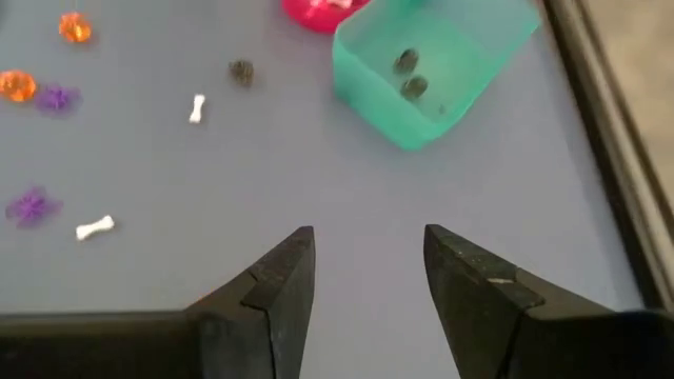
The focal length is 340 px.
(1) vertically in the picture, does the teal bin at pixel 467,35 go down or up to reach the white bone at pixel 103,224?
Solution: down
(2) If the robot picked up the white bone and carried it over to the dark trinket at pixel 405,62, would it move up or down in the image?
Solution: up
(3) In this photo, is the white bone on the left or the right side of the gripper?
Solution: left
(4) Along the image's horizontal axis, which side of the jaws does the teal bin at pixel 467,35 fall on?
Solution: right
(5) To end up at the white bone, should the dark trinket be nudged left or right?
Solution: left
